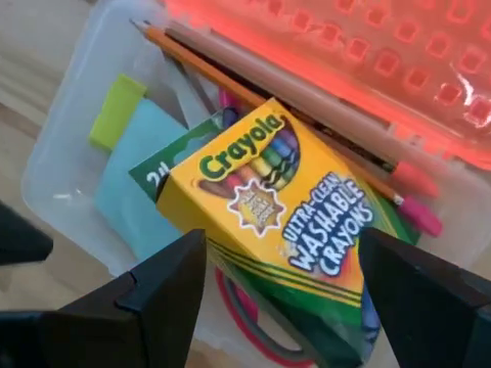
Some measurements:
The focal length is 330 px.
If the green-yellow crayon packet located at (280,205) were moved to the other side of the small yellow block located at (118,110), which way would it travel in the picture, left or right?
left
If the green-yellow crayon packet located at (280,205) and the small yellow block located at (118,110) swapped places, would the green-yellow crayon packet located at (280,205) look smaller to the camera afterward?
yes
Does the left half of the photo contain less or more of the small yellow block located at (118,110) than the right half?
more
